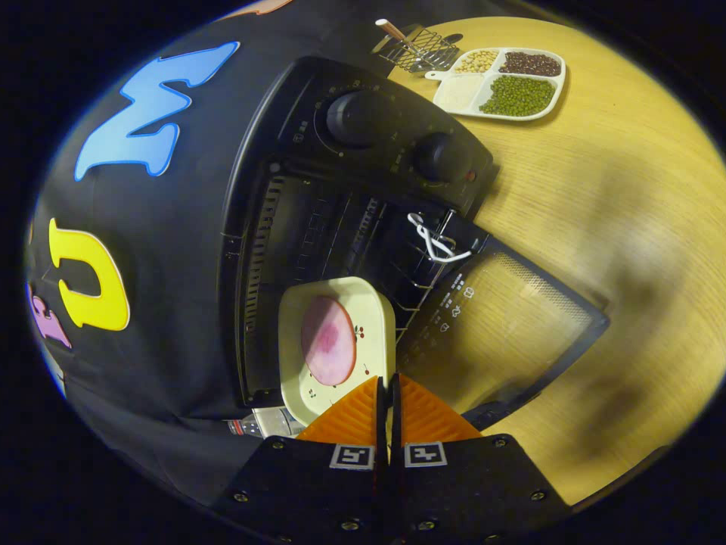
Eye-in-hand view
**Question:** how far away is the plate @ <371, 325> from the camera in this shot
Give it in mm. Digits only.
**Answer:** 147

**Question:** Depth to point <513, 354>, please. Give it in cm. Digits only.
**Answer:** 12.2

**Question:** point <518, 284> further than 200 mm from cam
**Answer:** No

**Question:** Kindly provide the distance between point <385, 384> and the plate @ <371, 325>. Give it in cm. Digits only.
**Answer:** 4.2

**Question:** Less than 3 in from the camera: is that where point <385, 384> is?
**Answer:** No

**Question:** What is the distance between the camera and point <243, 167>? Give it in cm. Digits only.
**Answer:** 10.0

